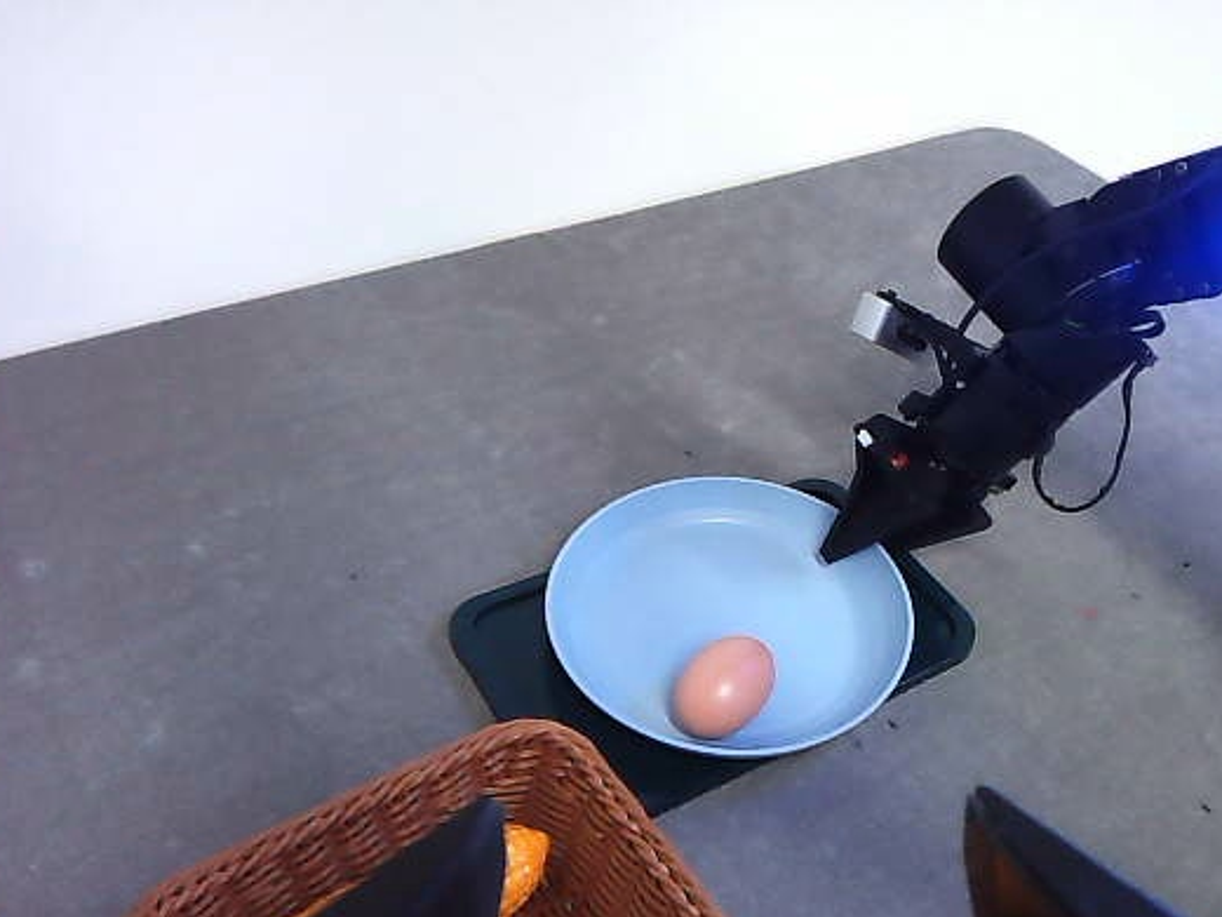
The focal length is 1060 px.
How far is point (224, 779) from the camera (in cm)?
51.3
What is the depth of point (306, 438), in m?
0.690
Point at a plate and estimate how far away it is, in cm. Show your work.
Position in the image: (692, 563)
Opposite edges: (546, 617), (910, 617)
Size in the image = 910 - 546 = 364 px
Actual size ~ 20.7 cm
Depth = focal length * actual size / size in the image = 1060 * 20.7 / 364 = 60.3 cm
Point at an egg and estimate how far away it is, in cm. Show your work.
Position in the image: (724, 687)
Opposite edges: (683, 727), (765, 646)
Size in the image = sqrt((765 - 683)**2 + (727 - 646)**2) = 115 px
Actual size ~ 6.2 cm
Depth = focal length * actual size / size in the image = 1060 * 6.2 / 115 = 57.1 cm
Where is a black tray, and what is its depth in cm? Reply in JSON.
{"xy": [499, 640], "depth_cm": 58.7}
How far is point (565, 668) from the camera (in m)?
0.577
